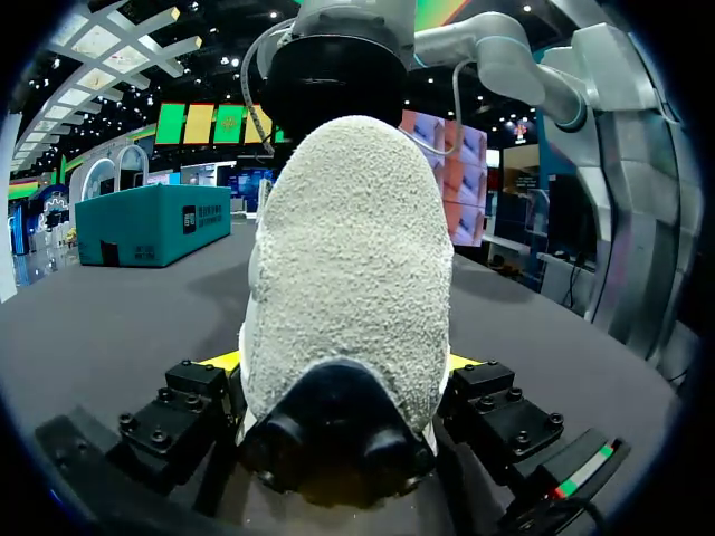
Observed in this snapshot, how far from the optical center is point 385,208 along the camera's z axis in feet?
0.22

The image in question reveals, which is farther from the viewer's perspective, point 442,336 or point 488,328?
point 488,328

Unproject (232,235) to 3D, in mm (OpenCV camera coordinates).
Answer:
(-340, -92, 637)

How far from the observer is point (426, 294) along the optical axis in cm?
6.6

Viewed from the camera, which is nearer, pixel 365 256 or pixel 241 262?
pixel 365 256

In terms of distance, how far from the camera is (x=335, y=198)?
0.221 ft

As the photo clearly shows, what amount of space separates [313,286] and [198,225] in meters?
0.49

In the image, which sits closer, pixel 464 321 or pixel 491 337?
pixel 491 337

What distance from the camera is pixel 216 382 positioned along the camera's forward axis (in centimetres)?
6.6

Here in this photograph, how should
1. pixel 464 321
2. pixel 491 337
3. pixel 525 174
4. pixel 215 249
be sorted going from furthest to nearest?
1. pixel 525 174
2. pixel 215 249
3. pixel 464 321
4. pixel 491 337

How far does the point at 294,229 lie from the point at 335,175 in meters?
0.02

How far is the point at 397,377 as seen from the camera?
0.198 ft

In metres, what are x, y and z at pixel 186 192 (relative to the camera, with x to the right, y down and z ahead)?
(-0.312, -0.142, 0.362)

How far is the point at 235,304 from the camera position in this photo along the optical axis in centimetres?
22.6

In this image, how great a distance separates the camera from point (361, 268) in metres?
0.07

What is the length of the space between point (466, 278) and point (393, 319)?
34.5cm

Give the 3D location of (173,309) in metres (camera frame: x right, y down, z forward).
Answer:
(-0.181, 0.045, 0.194)

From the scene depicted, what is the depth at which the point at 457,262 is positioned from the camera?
457mm

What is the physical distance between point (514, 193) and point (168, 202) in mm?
4993

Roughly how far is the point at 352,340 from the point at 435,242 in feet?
0.12

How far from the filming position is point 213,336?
16.4cm

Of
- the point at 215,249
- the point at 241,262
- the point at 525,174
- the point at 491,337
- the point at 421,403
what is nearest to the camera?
the point at 421,403
